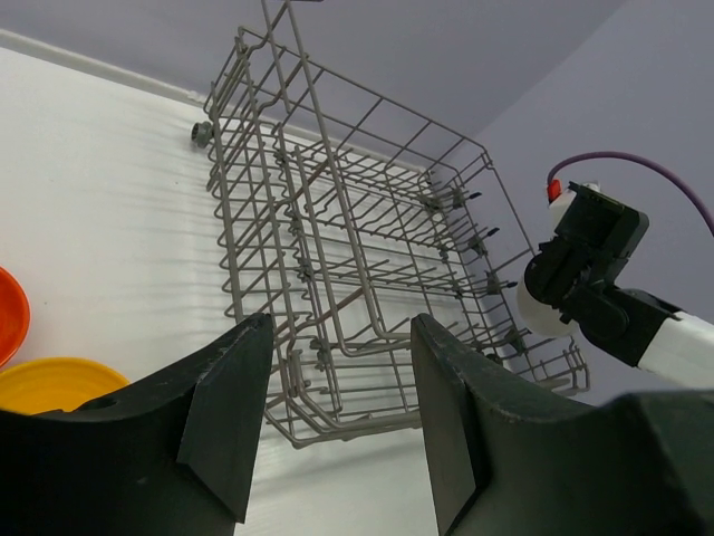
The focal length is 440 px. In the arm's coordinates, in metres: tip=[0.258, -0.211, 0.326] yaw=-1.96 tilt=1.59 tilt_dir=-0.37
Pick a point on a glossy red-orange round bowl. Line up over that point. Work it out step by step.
Glossy red-orange round bowl: at (13, 300)
Going straight down, the gripper lands at: (115, 505)
Offset right in the image ≈ -0.125 m
Offset up in the image ≈ 0.113 m
Image right, in the arm's axes = (cos(yaw), sin(yaw)) = (cos(-1.96), sin(-1.96)) = (-0.379, -0.925)
Image up, in the arm's axes = (-sin(yaw), cos(yaw)) = (0.925, -0.379)
Move = offset right × image right + offset up × image up = -0.125 × (-0.379, -0.925) + 0.113 × (0.925, -0.379) = (0.152, 0.073) m
Target = tip + move = (0.258, -0.211) + (0.152, 0.073) = (0.410, -0.138) m
Length of the move = √(0.152² + 0.073²) = 0.169 m
Already lined up (within 0.02 m)? 0.169 ≥ 0.02, so no
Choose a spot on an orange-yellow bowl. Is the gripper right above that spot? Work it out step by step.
Orange-yellow bowl: at (48, 384)
Going straight down, the gripper lands at: (115, 505)
Offset right in the image ≈ -0.078 m
Offset up in the image ≈ 0.062 m
Image right, in the arm's axes = (cos(yaw), sin(yaw)) = (cos(-1.96), sin(-1.96)) = (-0.379, -0.925)
Image up, in the arm's axes = (-sin(yaw), cos(yaw)) = (0.925, -0.379)
Move = offset right × image right + offset up × image up = -0.078 × (-0.379, -0.925) + 0.062 × (0.925, -0.379) = (0.087, 0.049) m
Target = tip + move = (0.258, -0.211) + (0.087, 0.049) = (0.345, -0.162) m
Length of the move = √(0.087² + 0.049²) = 0.100 m
Lined up (within 0.02 m)? 0.100 ≥ 0.02, so no
